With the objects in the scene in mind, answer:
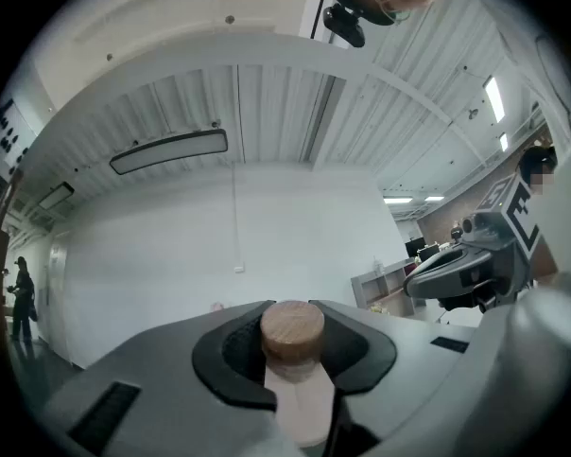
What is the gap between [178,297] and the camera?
1045 millimetres

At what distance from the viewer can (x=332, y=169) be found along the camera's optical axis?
6.147 feet

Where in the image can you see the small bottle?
(294,365)

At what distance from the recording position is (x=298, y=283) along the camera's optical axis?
1213 millimetres

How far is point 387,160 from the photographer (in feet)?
6.547

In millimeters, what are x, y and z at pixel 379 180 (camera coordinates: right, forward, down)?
(1899, 2483, -986)

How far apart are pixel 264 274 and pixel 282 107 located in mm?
1619

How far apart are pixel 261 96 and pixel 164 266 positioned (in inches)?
72.74

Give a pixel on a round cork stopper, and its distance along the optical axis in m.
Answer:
(294, 327), 0.073 m

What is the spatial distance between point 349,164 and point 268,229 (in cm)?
164.1

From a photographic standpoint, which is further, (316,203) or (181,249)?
(316,203)

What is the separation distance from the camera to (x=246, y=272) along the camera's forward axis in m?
1.206

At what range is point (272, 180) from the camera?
5.456ft

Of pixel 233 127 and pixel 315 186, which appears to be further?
pixel 315 186

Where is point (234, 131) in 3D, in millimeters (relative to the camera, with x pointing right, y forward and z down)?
(-547, 1313, -1037)

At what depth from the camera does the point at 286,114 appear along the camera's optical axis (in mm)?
1245

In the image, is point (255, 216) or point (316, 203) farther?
point (316, 203)

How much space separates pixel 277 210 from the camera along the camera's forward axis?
1497 millimetres

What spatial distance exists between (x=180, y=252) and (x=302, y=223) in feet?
4.105
